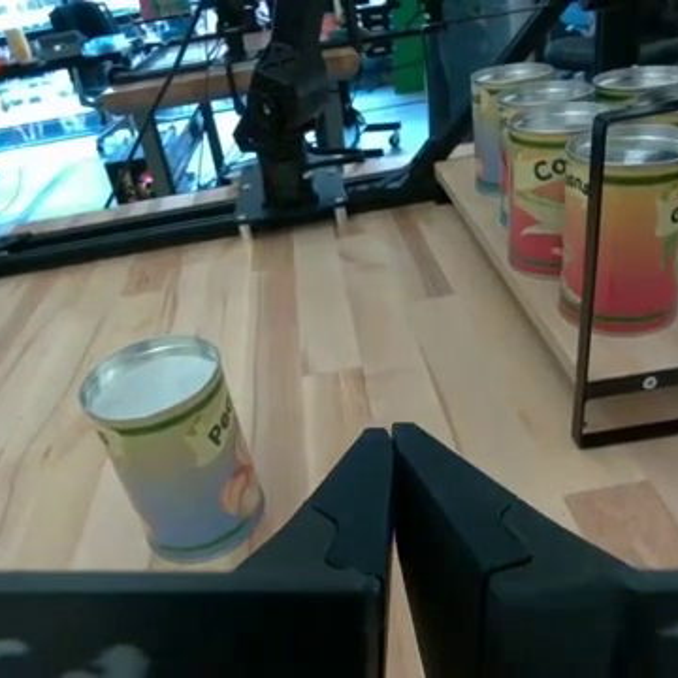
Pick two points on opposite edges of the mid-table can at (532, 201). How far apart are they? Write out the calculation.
Real size ≈ 11.0 cm
Endpoints: (512, 264), (565, 101)
Size in pixels = √((565 - 512)² + (264 - 101)²) = 171 px
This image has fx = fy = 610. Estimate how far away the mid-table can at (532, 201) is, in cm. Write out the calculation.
Distance = focal length · real size / size in pixels = 610 · 11.0 / 171 = 39.2 cm
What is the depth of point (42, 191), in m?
3.54
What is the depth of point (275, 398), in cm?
42.2
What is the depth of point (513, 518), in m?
0.07
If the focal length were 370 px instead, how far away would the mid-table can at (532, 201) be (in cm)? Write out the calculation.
Distance = focal length · real size / size in pixels = 370 · 11.0 / 171 = 23.8 cm
